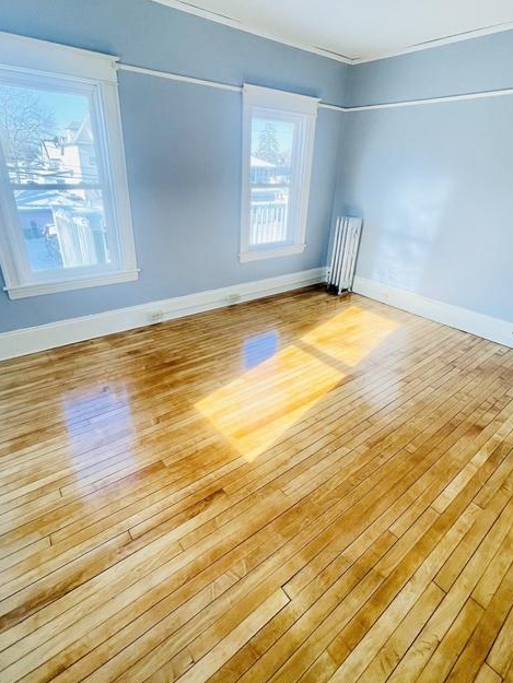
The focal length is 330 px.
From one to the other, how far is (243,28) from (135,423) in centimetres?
353

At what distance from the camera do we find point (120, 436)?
81.0 inches

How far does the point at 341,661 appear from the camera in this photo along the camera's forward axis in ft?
3.96

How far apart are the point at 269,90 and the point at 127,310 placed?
8.69 feet

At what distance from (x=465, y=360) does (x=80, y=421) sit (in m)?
3.22

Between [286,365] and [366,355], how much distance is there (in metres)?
0.79

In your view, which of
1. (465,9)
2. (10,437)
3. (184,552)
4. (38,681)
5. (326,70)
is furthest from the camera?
(326,70)

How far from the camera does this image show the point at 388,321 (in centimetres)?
375

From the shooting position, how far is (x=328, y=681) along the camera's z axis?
1163mm

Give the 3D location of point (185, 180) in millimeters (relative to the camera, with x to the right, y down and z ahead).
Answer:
(-680, -1541, 3032)

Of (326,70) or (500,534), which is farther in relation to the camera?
(326,70)

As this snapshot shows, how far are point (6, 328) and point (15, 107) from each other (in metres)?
1.63

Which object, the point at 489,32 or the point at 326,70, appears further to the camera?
the point at 326,70

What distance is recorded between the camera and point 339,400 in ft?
8.08

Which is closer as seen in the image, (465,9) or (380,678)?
(380,678)

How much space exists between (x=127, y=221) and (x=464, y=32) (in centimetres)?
346

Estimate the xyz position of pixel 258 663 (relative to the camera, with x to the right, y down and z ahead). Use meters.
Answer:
(0.01, 1.09, 1.19)

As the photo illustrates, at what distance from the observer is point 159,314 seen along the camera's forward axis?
3.39 meters

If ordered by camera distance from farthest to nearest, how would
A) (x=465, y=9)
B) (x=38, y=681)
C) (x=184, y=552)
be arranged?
(x=465, y=9)
(x=184, y=552)
(x=38, y=681)

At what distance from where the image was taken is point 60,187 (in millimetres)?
2506

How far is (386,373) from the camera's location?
9.25 feet

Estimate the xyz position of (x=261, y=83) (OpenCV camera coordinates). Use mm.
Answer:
(53, -2605, 3161)

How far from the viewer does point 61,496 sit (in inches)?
66.6
